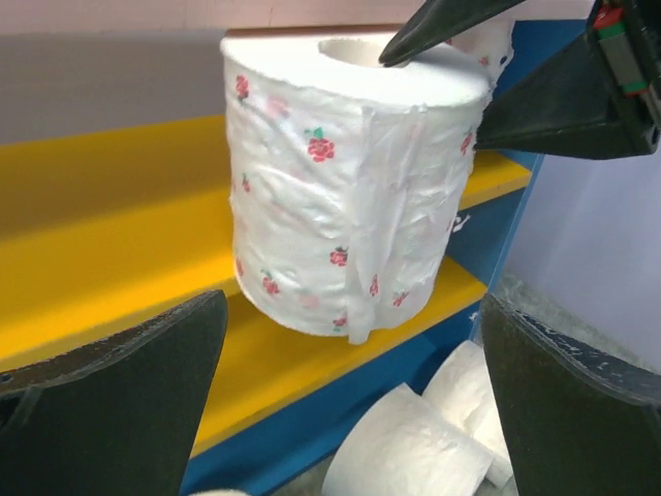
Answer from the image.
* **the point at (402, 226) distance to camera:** 18 cm.
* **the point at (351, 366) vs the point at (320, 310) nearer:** The point at (320, 310).
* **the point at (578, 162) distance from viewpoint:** 57 cm.
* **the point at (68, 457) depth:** 7 cm.
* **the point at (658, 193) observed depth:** 50 cm.
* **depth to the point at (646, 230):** 53 cm.
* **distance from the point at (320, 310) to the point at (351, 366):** 18 cm.
